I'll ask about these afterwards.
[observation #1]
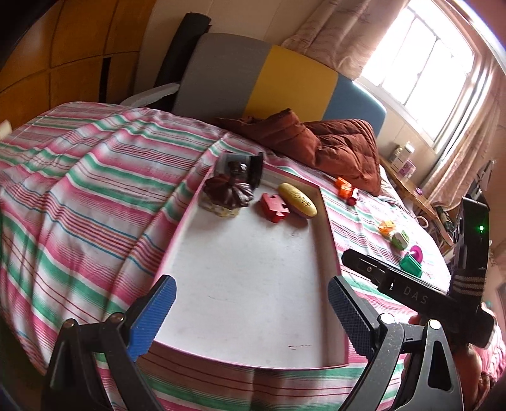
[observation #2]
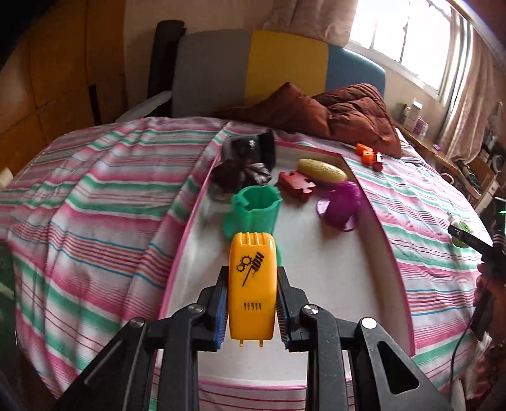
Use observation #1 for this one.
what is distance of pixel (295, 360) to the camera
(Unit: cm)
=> 15.1
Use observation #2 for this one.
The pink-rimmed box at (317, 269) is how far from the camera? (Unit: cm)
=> 16.8
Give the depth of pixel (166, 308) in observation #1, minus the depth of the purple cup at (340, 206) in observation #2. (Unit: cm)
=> -10.9
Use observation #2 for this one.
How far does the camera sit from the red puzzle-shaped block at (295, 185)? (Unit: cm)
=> 22.7
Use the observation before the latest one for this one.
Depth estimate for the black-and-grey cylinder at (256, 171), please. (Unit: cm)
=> 28.3
